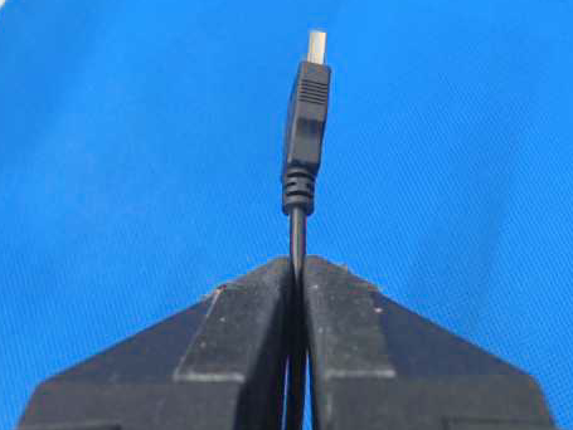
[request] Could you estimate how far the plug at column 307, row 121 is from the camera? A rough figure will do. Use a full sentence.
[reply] Along the camera's viewing axis, the plug at column 307, row 121 is 17 centimetres out.
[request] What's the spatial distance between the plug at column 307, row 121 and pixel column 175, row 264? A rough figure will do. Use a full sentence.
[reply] From the plug at column 307, row 121 to pixel column 175, row 264 it is 9 centimetres.
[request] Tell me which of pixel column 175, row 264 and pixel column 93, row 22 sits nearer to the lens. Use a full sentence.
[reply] In this photo, of pixel column 175, row 264 and pixel column 93, row 22, the one closer to the camera is pixel column 175, row 264.
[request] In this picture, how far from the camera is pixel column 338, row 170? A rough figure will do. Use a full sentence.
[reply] Pixel column 338, row 170 lies at roughly 26 centimetres from the camera.
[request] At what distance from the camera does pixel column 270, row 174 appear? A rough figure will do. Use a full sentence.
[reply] Pixel column 270, row 174 sits 26 centimetres from the camera.
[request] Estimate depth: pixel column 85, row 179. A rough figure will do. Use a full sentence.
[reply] By my estimate, pixel column 85, row 179 is 26 centimetres from the camera.
